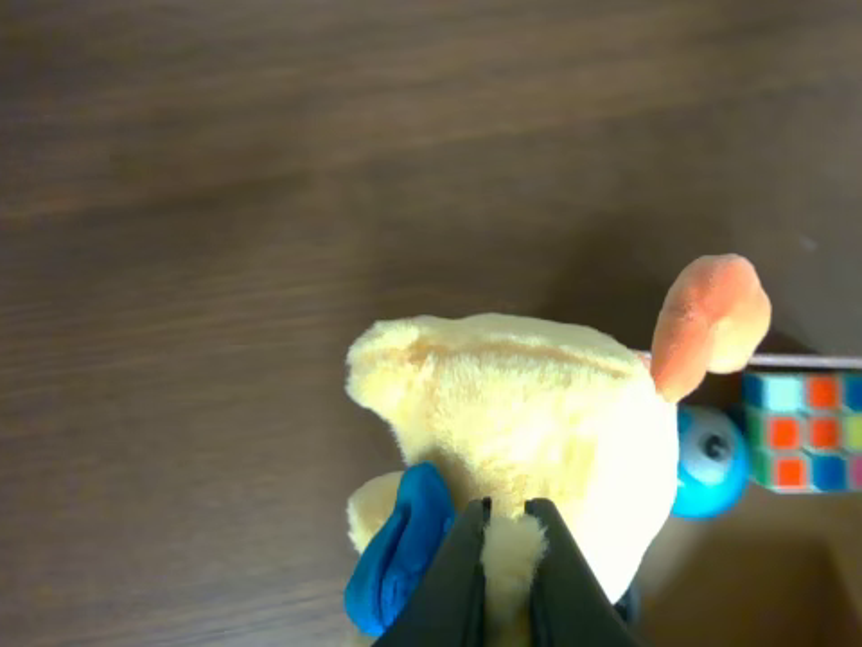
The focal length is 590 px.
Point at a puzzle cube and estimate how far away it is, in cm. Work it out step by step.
Pixel: (812, 412)
Endpoints: (814, 374), (814, 491)
Apparent size = 491 - 374 = 117 px
Real size ~ 5.7 cm
Distance from the camera = focal length * real size / apparent size = 590 * 5.7 / 117 = 28.7 cm
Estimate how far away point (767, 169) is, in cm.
34.3
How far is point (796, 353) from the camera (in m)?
0.339
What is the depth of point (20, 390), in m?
0.348
